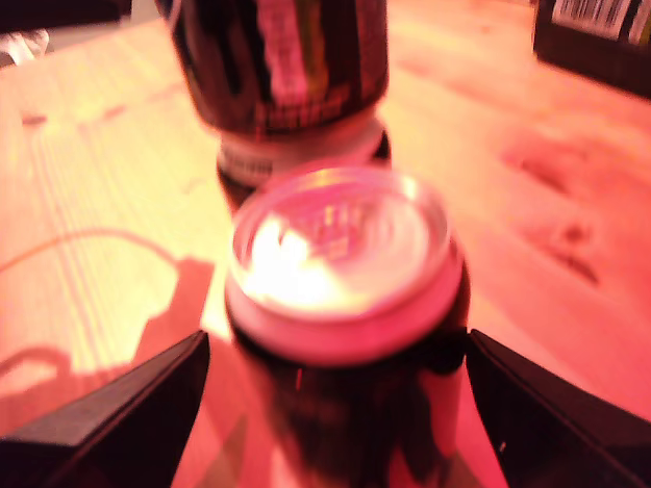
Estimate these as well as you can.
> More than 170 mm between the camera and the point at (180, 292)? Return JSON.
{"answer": true}
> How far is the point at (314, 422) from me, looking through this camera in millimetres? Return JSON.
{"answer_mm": 109}
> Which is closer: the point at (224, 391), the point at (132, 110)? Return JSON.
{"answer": "point at (224, 391)"}
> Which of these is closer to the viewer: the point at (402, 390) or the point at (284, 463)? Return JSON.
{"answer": "point at (402, 390)"}
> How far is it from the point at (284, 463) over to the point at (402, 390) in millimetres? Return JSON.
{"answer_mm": 109}
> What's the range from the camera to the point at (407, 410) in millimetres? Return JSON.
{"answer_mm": 108}
